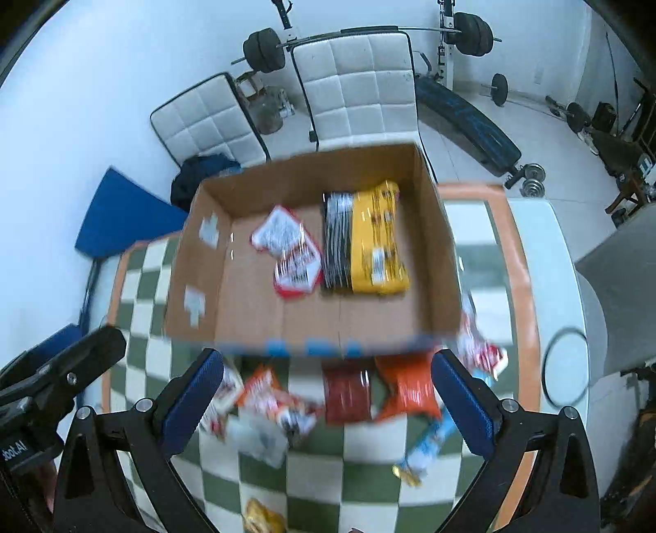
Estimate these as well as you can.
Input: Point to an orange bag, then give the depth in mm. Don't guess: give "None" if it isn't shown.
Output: x=410, y=390, 253 mm
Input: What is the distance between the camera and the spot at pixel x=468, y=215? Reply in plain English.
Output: The spot at pixel x=468, y=215 sits 348 mm from the camera.
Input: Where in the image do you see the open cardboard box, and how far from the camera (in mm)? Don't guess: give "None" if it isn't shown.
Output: x=245, y=303, 360 mm
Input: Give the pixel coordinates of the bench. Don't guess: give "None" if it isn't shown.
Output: x=467, y=119
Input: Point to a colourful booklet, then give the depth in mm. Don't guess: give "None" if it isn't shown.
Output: None
